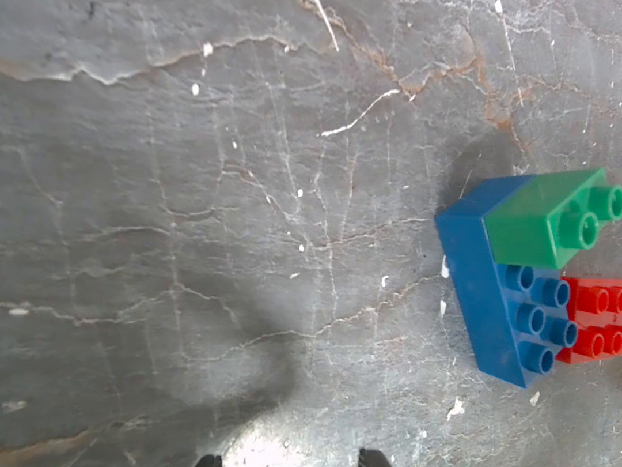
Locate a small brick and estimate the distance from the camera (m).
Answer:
(545, 222), 0.109 m

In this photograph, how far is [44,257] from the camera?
3.13 inches

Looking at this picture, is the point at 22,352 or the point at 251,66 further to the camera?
the point at 251,66

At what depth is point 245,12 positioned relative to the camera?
10.2 cm

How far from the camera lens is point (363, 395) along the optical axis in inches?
4.92

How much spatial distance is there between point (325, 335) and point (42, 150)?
8.4 cm

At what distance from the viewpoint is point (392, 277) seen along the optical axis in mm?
130

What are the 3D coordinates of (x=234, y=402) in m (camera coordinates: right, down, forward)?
(-0.021, 0.043, 0.102)

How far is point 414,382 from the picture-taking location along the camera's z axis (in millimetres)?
137

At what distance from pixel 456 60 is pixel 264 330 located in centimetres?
10.9

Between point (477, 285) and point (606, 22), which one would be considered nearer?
point (477, 285)

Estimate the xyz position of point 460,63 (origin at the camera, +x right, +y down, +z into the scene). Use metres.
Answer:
(0.052, -0.056, 0.144)

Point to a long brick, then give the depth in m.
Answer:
[487, 300], 0.136 m

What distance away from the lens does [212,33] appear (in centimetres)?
9.8

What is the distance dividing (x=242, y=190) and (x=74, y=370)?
5.6 cm

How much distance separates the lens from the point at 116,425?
0.285 ft

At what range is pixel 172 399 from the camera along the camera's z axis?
9.3 centimetres

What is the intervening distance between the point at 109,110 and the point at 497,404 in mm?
171

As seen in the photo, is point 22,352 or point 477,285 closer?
point 22,352
